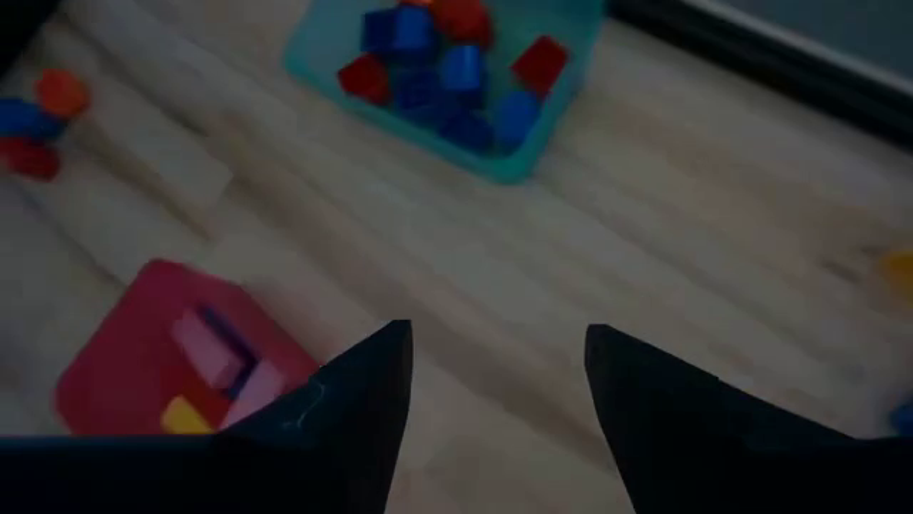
- Which side of the red block at (537, 69) needs a block so the pink block at (217, 363) can't slide sideways into it, left or right, from the camera's view?
(1) left (2) right
- 1
- Counting items across the picture from one side, which side, right or left, should you count from for the pink block at (217, 363) to be counted before the red block at (537, 69)?
(1) left (2) right
- 1
